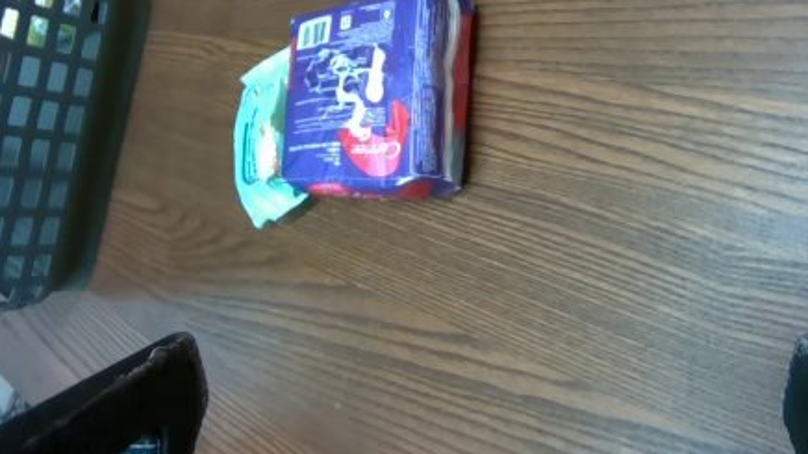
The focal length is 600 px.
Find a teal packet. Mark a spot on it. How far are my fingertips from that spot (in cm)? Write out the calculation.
Where the fingertips would meet: at (489, 367), depth: about 9.5 cm
Teal packet: at (267, 195), depth: about 44.8 cm
Ahead = object depth - fingertip depth = 44.8 - 9.5 = 35.3 cm
Right of the fingertips: about -16.7 cm
Down from the fingertips: about 0.1 cm
Straight-line distance = sqrt(ahead^2 + right^2 + down^2) = sqrt(35.3^2 + (-16.7)^2 + 0.1^2) = 39.1 cm
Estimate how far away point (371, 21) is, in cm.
36.6
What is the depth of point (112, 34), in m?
0.606
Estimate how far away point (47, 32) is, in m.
0.547
